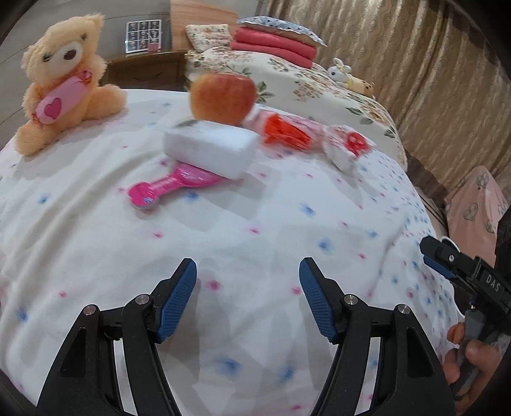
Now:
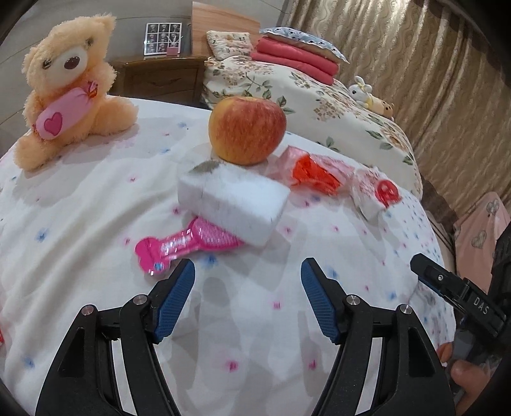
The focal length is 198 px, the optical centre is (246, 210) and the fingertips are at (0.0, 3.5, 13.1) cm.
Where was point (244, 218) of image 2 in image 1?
[219, 154]
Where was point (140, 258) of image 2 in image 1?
[132, 198]
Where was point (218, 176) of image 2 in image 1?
[196, 127]
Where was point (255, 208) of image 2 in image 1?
[227, 143]
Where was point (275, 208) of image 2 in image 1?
[243, 142]
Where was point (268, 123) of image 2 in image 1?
[239, 89]
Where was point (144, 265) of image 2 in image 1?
[136, 202]
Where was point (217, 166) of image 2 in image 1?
[196, 122]
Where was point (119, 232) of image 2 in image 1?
[113, 184]
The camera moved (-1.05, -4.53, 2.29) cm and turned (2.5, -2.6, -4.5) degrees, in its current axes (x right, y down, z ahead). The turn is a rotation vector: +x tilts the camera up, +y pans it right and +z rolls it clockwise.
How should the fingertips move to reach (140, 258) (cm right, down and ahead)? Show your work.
Match in image 1: (132, 198)
Lens distortion: too large to triangulate
Estimated depth ≈ 12.4 cm
Right of the camera ≈ -7.5 cm
Down from the camera ≈ 3.5 cm
From the fingertips = (right, down, depth) - fingertips = (-7.5, 3.5, 12.4) - (0.0, 3.5, 13.1) = (-7.5, 0.0, -0.7) cm
Between the fingers? no
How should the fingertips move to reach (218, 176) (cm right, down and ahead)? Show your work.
Match in image 1: (196, 127)
Lens distortion: too large to triangulate
Estimated depth ≈ 14.7 cm
Right of the camera = (x - centre x) * depth / focal length = (218 - 246) * 14.7 / 198 = -2.1 cm
Down from the camera = (y - centre y) * depth / focal length = (176 - 210) * 14.7 / 198 = -2.5 cm
From the fingertips = (right, down, depth) - fingertips = (-2.1, -2.5, 14.7) - (0.0, 3.5, 13.1) = (-2.1, -6.0, 1.6) cm
Between the fingers? no
